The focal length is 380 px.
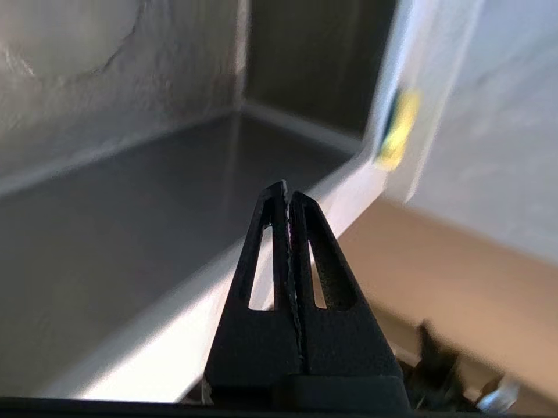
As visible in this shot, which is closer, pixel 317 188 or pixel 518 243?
pixel 317 188

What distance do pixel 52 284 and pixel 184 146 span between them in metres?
0.249

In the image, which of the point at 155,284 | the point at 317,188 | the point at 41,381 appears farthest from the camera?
the point at 317,188

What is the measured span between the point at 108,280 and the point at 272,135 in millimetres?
322

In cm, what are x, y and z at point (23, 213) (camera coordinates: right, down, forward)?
(-22.4, 0.4, 31.2)

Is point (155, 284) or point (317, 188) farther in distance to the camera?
point (317, 188)

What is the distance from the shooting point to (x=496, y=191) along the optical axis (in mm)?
567

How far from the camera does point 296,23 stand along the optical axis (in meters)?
0.480

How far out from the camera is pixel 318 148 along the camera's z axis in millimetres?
515

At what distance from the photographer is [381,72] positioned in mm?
459

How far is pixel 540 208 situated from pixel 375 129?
264 mm

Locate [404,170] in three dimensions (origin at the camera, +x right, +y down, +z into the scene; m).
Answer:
(0.199, -0.062, 0.620)

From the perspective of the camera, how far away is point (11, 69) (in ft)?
1.016

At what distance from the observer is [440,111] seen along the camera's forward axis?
1.838 ft

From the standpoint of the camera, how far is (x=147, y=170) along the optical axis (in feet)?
1.327

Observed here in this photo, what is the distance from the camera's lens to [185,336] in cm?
27.3

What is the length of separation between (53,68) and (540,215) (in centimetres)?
62.9

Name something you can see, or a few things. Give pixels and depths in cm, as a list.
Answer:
- steel wall [50, 262]: 27.4 cm
